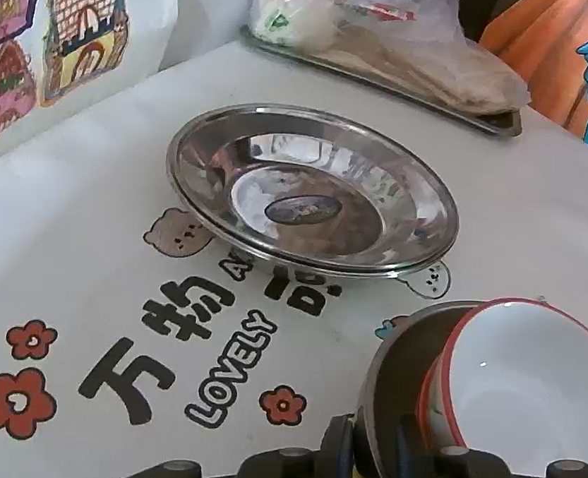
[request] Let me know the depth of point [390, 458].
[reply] Around 13 centimeters.
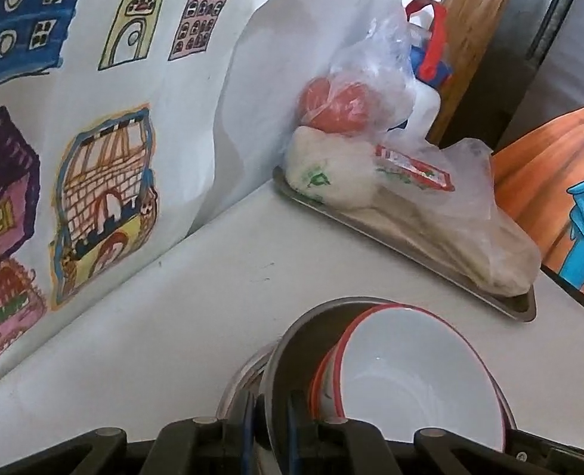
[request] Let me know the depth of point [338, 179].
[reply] Around 40 centimeters.
